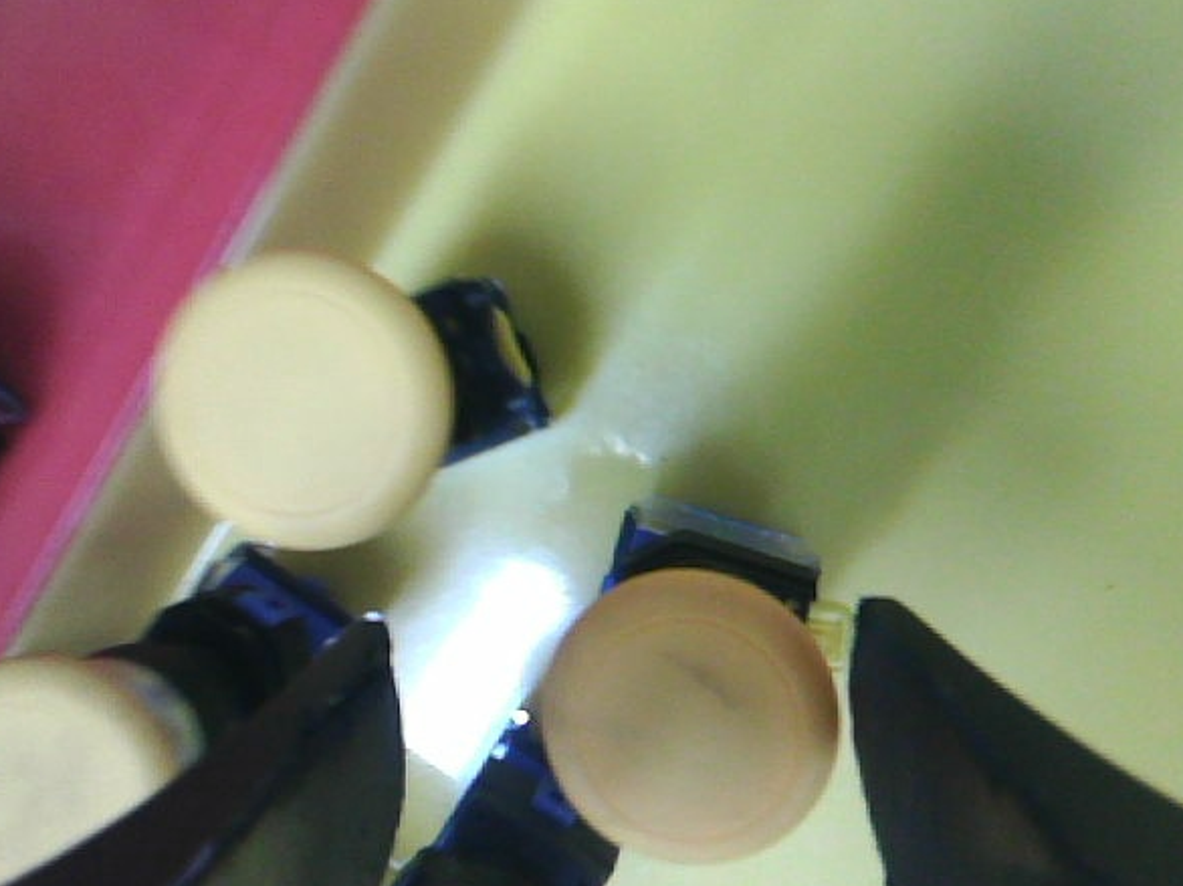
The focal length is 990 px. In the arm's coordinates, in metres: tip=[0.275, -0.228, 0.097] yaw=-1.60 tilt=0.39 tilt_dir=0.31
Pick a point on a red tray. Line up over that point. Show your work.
Red tray: at (146, 85)
Going straight down, the gripper lands at: (645, 677)
Gap right in the picture: about -0.109 m
Gap up in the picture: about 0.103 m
Picture right, in the arm's axes = (cos(yaw), sin(yaw)) = (cos(-1.60), sin(-1.60)) = (-0.029, -1.000)
Picture up, in the arm's axes = (-sin(yaw), cos(yaw)) = (1.000, -0.029)
Move = gap right * picture right + gap up * picture up = -0.109 * (-0.029, -1.000) + 0.103 * (1.000, -0.029) = (0.106, 0.106) m
New position = tip + move = (0.275, -0.228) + (0.106, 0.106) = (0.381, -0.122) m
Length of the move = sqrt(0.106^2 + 0.106^2) = 0.150 m
Lined up before moving (within 0.02 m)? 0.150 >= 0.02, so no
